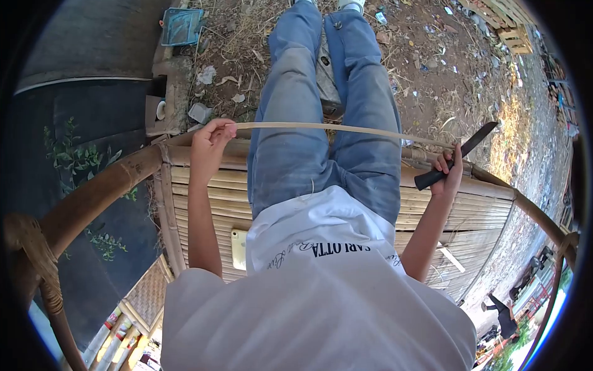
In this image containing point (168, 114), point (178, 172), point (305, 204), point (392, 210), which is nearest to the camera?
point (305, 204)

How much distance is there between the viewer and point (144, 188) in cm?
100.4

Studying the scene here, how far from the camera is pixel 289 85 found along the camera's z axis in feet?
1.185

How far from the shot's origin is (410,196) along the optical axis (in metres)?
0.479

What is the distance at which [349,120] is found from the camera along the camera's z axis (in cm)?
38.9

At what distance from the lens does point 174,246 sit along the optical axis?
0.534 metres

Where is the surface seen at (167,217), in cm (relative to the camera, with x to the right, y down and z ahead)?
(-40.7, 10.1, 50.0)

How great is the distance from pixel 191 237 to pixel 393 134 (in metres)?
0.462

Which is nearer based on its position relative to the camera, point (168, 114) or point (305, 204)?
point (305, 204)

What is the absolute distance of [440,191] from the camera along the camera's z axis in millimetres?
314

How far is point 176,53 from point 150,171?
3.681 feet

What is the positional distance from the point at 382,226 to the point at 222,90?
43.04 inches

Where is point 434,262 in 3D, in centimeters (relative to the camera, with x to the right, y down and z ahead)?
(54.2, 30.4, 56.2)

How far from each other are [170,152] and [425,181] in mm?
644

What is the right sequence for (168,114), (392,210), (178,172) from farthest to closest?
1. (168,114)
2. (178,172)
3. (392,210)

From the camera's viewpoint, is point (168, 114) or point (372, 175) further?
point (168, 114)

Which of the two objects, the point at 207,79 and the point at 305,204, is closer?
the point at 305,204

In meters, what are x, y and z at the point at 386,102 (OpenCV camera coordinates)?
(0.198, -0.181, 0.361)

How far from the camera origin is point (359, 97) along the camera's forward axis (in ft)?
1.227

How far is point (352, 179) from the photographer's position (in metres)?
0.354

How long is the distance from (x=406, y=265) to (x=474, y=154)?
4.714 feet

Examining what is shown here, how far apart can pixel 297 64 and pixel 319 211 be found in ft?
0.995

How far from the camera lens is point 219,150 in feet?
1.014
